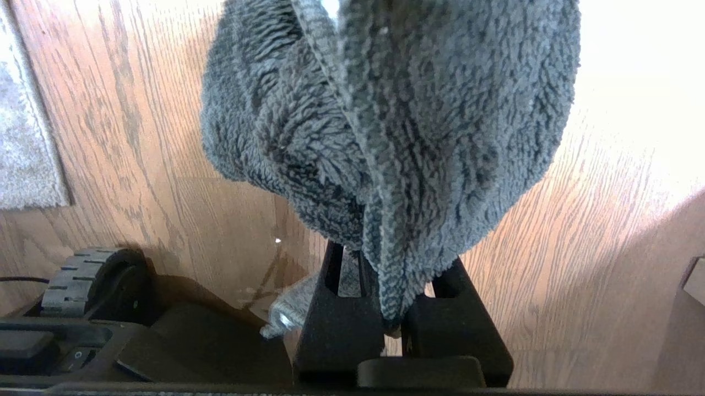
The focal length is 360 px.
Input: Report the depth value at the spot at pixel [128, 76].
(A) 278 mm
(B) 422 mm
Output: B
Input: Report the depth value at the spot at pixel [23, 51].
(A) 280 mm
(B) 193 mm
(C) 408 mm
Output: C
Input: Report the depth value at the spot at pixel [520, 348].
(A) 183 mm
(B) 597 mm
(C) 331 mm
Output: B
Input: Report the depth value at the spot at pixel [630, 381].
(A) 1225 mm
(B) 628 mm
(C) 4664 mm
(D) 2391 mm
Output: B
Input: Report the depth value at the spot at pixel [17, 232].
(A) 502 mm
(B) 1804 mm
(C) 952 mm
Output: A
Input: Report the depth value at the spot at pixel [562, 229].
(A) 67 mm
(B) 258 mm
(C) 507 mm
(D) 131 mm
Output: C
